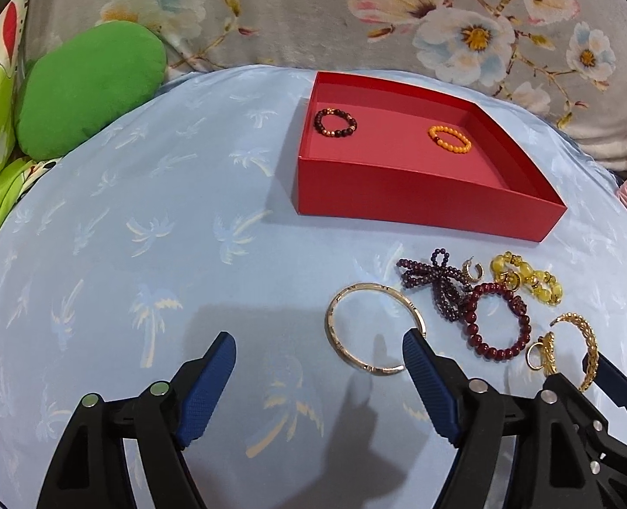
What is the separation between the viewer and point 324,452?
10.8 centimetres

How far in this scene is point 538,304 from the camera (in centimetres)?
16.0

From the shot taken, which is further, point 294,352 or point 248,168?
point 248,168

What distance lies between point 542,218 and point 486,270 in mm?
81

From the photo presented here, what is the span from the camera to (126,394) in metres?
0.113

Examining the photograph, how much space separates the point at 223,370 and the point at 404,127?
0.334 metres

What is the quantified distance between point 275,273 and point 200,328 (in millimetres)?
58

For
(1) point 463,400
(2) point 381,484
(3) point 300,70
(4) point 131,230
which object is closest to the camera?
(1) point 463,400

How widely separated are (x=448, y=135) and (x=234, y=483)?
418mm

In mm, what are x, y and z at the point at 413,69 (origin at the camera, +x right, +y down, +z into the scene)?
(206, -390, 437)

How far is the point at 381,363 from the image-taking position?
0.451 ft

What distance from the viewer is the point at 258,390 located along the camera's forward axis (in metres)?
0.126

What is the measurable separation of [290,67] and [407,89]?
0.285 metres

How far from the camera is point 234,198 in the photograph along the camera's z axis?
8.13 inches

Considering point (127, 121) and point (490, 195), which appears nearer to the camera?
point (490, 195)

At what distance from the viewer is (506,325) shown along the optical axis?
15.1 cm

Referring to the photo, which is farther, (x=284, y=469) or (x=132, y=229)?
(x=132, y=229)

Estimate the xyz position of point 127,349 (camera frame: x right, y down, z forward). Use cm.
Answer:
(-11.5, 5.8, 13.0)

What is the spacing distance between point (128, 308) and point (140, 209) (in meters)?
0.097

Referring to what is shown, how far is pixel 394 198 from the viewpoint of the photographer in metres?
0.176

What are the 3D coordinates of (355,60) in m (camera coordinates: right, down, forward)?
(0.084, -0.395, 0.439)

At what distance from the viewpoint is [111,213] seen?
0.643 feet

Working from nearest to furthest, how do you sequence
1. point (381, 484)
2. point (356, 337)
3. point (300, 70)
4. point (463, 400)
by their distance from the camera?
point (463, 400)
point (381, 484)
point (356, 337)
point (300, 70)
